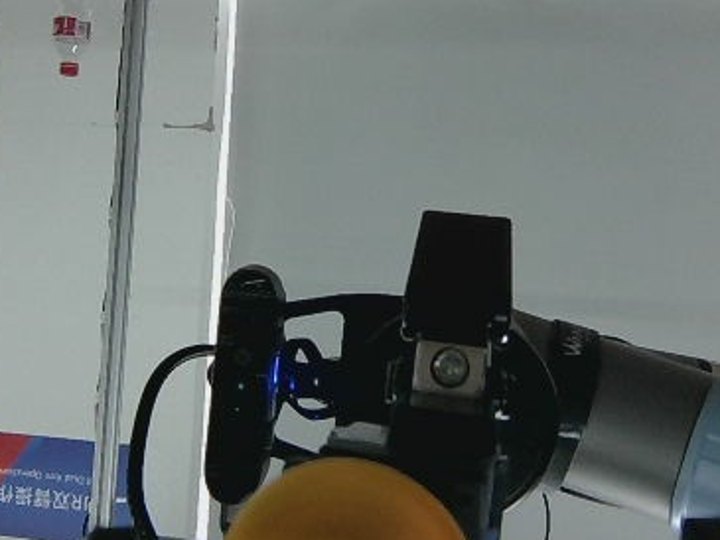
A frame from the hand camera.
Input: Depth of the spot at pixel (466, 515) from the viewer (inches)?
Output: That's 8.1 in.
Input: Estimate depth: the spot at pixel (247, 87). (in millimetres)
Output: Estimated at 2653 mm.
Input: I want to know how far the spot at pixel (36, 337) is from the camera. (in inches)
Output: The camera is 105.0 in from the spot at pixel (36, 337).
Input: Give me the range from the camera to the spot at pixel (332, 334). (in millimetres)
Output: 386 mm, roughly.
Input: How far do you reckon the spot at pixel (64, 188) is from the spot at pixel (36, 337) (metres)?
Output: ~0.444 m
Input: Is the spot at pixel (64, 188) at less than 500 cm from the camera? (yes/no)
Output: yes
